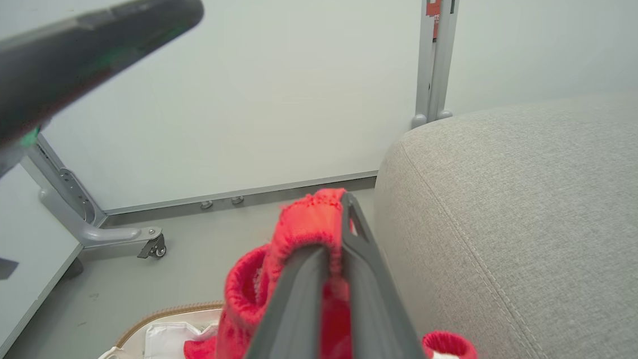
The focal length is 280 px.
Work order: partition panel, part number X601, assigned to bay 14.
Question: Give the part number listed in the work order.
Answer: X601

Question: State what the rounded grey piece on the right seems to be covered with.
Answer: It seems to be covered with woven fabric.

Question: Okay, the post @ (436, 60) versus the point at (321, 174): which one's closer to the camera?
Answer: the post @ (436, 60)

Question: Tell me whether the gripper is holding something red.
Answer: Yes, it is.

Question: Estimate the distance between the camera and the spot @ (433, 7).
Answer: approximately 58.6 centimetres

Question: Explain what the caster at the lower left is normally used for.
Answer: It lets the stand or panel it is fixed to be rolled across the floor.

